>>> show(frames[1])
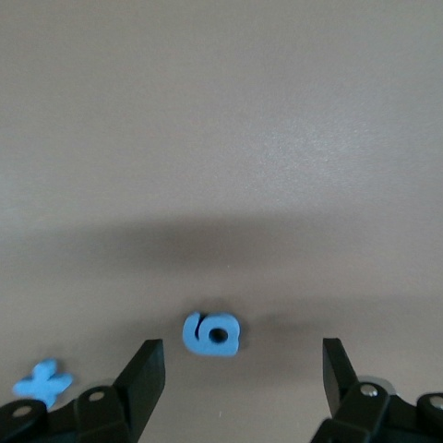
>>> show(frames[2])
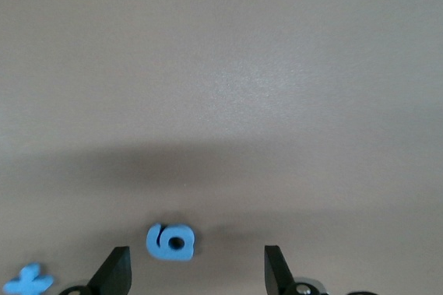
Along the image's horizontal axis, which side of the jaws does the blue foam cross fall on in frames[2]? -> left
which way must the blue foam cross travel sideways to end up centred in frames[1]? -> right
